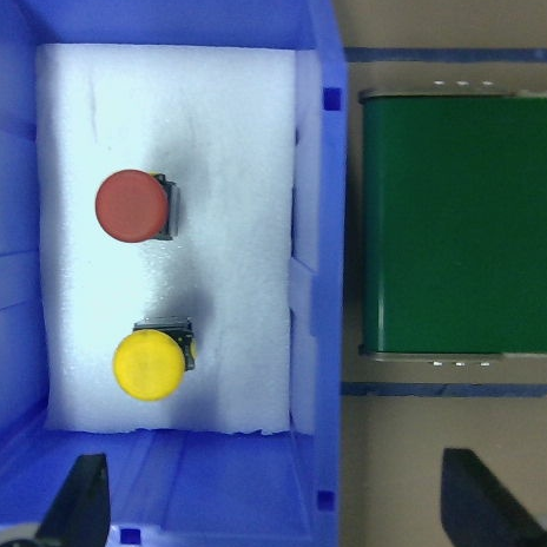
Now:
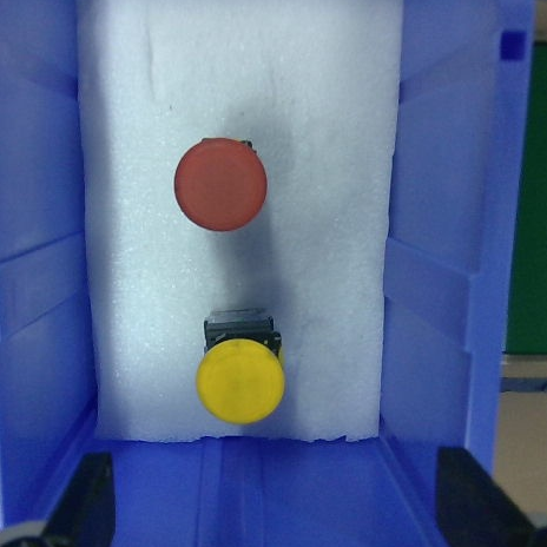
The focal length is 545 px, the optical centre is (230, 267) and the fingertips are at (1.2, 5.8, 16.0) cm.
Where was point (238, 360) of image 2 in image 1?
[145, 346]
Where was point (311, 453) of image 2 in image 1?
[231, 444]
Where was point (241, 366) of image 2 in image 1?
[147, 350]
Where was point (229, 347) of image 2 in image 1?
[138, 335]
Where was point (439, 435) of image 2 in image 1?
[310, 424]
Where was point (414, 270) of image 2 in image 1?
[299, 281]
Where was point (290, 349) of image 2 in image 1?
[211, 352]
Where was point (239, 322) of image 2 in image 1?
[163, 324]
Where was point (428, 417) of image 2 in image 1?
[306, 409]
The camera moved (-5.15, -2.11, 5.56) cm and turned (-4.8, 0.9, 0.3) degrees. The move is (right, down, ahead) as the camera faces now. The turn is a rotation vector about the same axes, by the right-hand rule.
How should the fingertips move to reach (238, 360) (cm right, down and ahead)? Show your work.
Match in image 1: (145, 346)
Lens distortion: small
With the camera's turn undone = (145, 346) rotated by (4.8, -0.9, -0.3) degrees = (137, 300)
Shift in x = 137 - 238 = -101 px
Pixels from centre = 137 - 230 = -93 px
Depth = (focal length * move right - pixels from centre * move ahead) / shift = (545 * (-5.15) - (-93) * 5.56) / (-101) = (-2806.75 - (-517.08)) / (-101) = -2289.67 / (-101) = 22.7 cm
Right of the camera = (x - centre x) * depth / focal length = (238 - 230) * 22.7 / 545 = 0.3 cm
Down from the camera = (y - centre y) * depth / focal length = (360 - 267) * 22.7 / 545 = 3.9 cm
Offset = (right, down, depth) - fingertips = (0.3, 3.9, 22.7) - (1.2, 5.8, 16.0) = (-0.9, -1.9, 6.7) cm
Between the fingers? no
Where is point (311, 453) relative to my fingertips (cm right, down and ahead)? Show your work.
Match in image 1: (231, 444)
Lens distortion: small
With the camera's turn undone = (231, 444) rotated by (4.8, -0.9, -0.3) degrees = (223, 395)
Shift in x = 223 - 311 = -88 px
Pixels from centre = 223 - 230 = -7 px
Depth = (focal length * move right - pixels from centre * move ahead) / shift = (545 * (-5.15) - (-7) * 5.56) / (-88) = (-2806.75 - (-38.92)) / (-88) = -2767.83 / (-88) = 31.5 cm
Right of the camera = (x - centre x) * depth / focal length = (311 - 230) * 31.5 / 545 = 4.7 cm
Down from the camera = (y - centre y) * depth / focal length = (453 - 267) * 31.5 / 545 = 10.8 cm
Offset = (right, down, depth) - fingertips = (4.7, 10.8, 31.5) - (1.2, 5.8, 16.0) = (3.5, 5.0, 15.5) cm
Between the fingers? no
